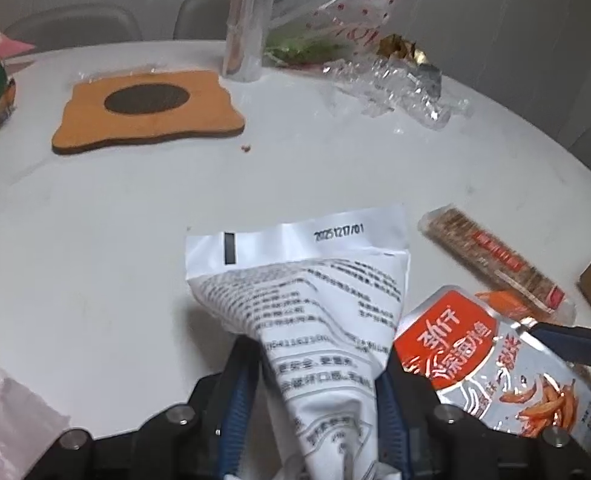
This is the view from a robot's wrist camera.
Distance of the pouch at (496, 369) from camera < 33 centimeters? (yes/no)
yes
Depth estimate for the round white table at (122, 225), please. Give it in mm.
218 millimeters
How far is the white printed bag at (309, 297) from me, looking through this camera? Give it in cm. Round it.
11 centimeters
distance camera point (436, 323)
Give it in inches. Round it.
6 inches
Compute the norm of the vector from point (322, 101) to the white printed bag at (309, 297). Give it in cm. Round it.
36 centimeters
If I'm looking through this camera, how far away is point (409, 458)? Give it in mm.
68 millimeters
